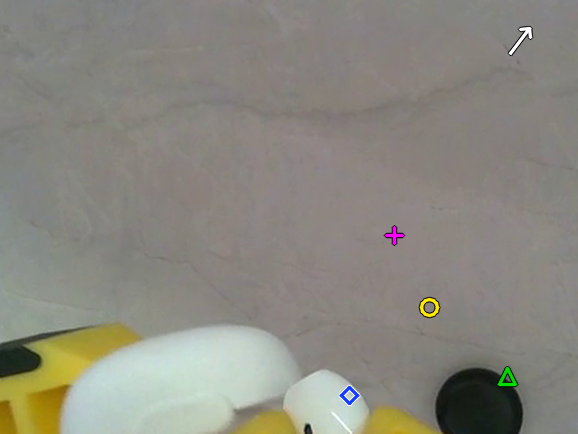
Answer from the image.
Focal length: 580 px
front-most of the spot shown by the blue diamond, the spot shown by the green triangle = spot shown by the blue diamond
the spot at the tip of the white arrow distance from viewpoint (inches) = 15
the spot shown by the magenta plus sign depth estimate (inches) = 15
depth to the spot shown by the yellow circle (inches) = 14
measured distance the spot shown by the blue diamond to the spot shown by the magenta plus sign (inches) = 11
